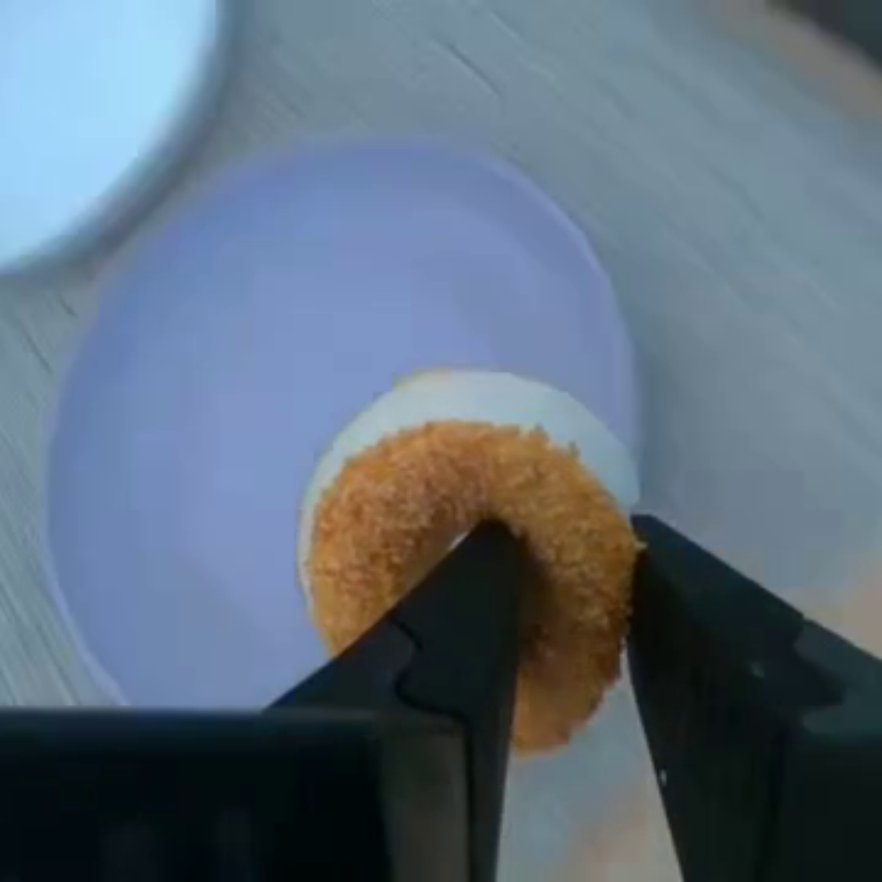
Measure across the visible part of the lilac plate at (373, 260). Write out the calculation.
True size ≈ 19.4 cm
Opposite edges: (53, 566), (568, 222)
Size in the image = √((568 − 53)² + (566 − 222)²) = 619 px
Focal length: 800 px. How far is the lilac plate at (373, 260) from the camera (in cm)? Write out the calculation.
Depth = focal length × true size / size in the image = 800 × 19.4 / 619 = 25.1 cm
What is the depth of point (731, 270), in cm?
24.2
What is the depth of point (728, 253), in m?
0.243
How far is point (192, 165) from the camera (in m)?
0.311
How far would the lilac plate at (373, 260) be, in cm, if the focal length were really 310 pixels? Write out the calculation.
Depth = focal length × true size / size in the image = 310 × 19.4 / 619 = 9.7 cm
